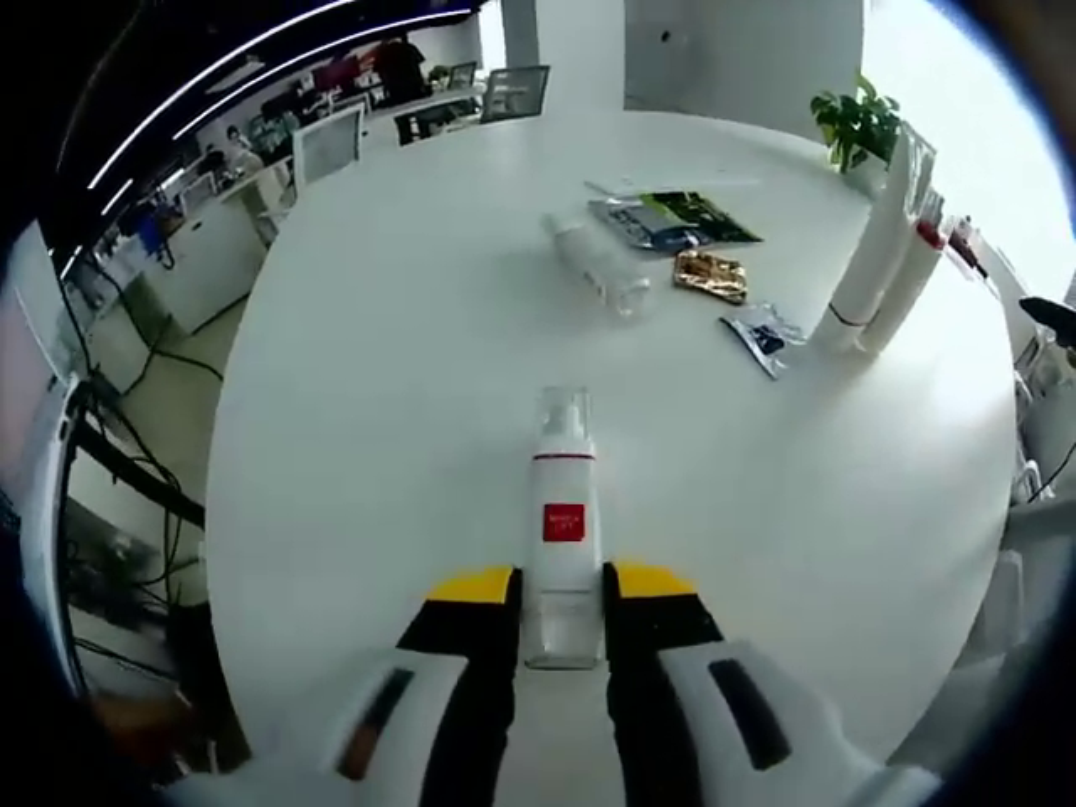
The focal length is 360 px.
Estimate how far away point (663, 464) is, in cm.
17.2
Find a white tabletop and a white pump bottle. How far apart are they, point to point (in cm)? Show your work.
White tabletop: pixel (369, 372), depth ≈ 22.1 cm
White pump bottle: pixel (564, 547), depth ≈ 11.2 cm
Offset in the image plane ≈ 14.4 cm
Depth offset = 22.1 − 11.2 = 10.9 cm
Distance = √(offset in the image plane² + depth offset²) = √(14.4² + 10.9²) = 18.1 cm
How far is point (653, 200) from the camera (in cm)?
33.5
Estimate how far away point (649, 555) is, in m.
0.147
